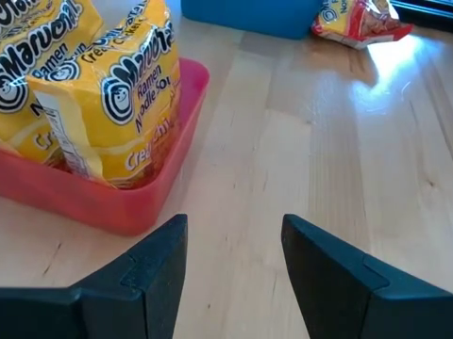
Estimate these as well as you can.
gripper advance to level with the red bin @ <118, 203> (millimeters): 52
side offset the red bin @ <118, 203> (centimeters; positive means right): -5.7
